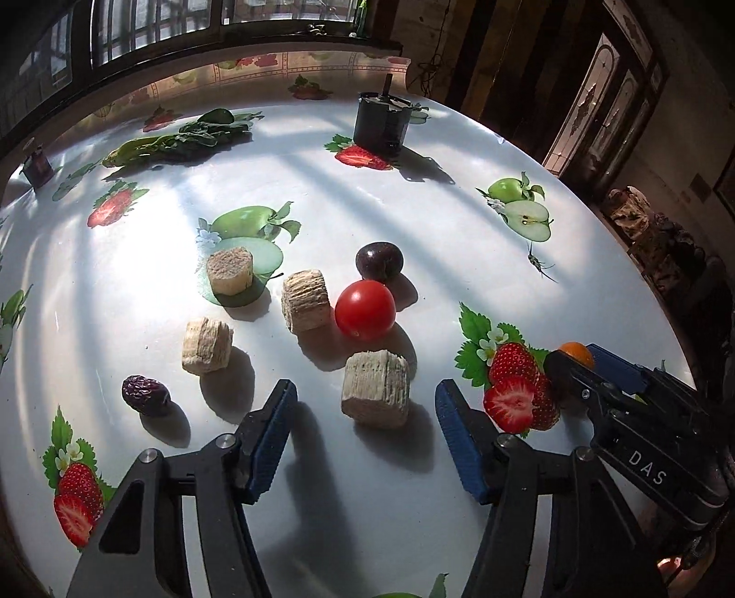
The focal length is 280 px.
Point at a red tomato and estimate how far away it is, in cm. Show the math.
Position in the image: (365, 309)
Opposite edges: (338, 299), (394, 321)
Size in pixels = √((394 − 338)² + (321 − 299)²) = 60 px
True size ≈ 2.8 cm
Depth = focal length × true size ÷ size in pixels = 280 × 2.8 ÷ 60 = 13.1 cm
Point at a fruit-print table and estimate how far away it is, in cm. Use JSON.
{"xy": [413, 207], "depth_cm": 21.7}
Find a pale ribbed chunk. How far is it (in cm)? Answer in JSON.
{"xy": [375, 388], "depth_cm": 10.1}
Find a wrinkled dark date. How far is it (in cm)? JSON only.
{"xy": [144, 394], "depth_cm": 9.1}
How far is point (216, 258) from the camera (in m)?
0.137
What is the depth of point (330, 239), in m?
0.181
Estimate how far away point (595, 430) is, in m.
0.087
